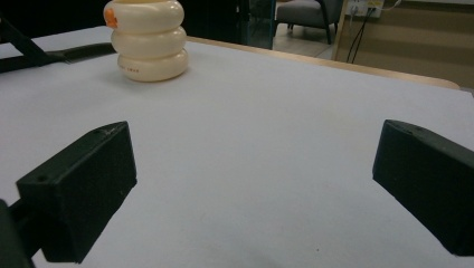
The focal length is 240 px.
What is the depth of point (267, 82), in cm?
34.7
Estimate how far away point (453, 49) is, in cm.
113.1
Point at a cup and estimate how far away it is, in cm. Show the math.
Location: (148, 42)
Edge pixels: (112, 43), (185, 36)
Apparent size = √((185 - 112)² + (43 - 36)²) = 73 px
Real size ≈ 9.7 cm
Depth = focal length · real size / apparent size = 240 · 9.7 / 73 = 31.9 cm
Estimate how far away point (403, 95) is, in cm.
30.7
